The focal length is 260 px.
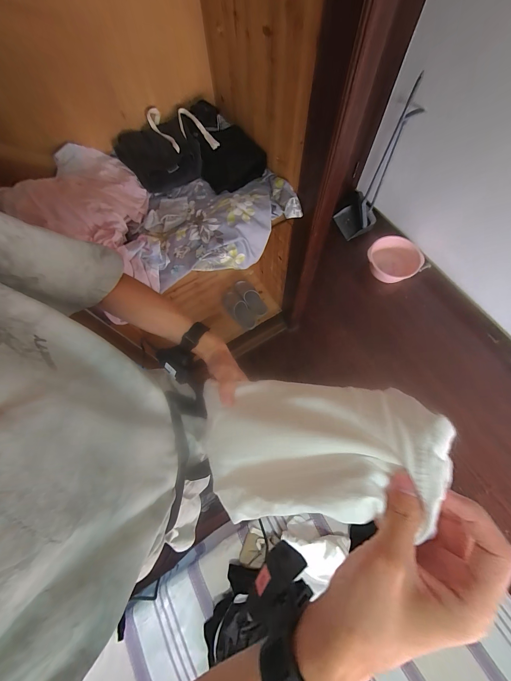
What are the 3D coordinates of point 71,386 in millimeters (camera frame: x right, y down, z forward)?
(-190, 48, 271)

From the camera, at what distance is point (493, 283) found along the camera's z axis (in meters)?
1.672

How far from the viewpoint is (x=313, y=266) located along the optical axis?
0.991 meters

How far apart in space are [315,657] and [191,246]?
2.826 ft

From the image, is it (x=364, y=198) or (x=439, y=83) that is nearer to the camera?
(x=439, y=83)

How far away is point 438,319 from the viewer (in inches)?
60.82

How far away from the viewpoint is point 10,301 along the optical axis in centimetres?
24.9

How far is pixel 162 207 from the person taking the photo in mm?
876

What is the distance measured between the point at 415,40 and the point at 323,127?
1003mm

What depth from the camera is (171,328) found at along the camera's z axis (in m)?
0.439

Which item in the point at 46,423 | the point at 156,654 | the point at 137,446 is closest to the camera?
the point at 46,423

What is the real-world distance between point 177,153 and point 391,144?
1.295 meters

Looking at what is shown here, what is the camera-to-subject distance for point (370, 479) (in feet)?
0.655

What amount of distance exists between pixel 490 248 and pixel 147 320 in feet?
6.875

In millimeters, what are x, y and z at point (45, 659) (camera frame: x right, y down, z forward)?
(-163, 247, 202)

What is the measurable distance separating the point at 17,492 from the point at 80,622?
0.449 feet

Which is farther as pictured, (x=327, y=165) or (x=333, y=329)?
(x=333, y=329)

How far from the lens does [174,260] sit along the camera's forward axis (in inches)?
31.55

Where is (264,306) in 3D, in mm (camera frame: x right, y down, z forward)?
(53, -202, 1533)

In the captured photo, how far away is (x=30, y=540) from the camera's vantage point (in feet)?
0.655

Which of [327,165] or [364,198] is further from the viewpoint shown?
[364,198]

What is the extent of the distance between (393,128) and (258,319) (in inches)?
49.64

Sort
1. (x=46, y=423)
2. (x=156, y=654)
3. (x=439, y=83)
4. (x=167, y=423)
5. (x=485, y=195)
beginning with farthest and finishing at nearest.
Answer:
(x=485, y=195) > (x=439, y=83) > (x=156, y=654) > (x=167, y=423) > (x=46, y=423)
